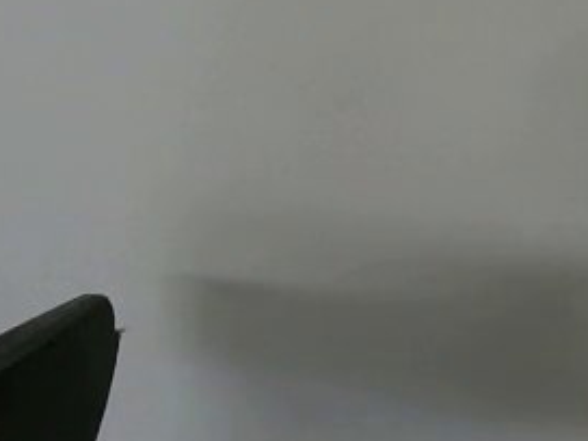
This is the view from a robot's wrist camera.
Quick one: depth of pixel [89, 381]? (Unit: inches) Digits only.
5.6
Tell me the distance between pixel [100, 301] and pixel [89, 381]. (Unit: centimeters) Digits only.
1.5
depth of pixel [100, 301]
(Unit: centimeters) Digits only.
15.0
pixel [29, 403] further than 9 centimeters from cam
Yep.
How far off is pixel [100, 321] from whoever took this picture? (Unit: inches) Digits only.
5.8
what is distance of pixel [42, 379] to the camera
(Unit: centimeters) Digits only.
12.4
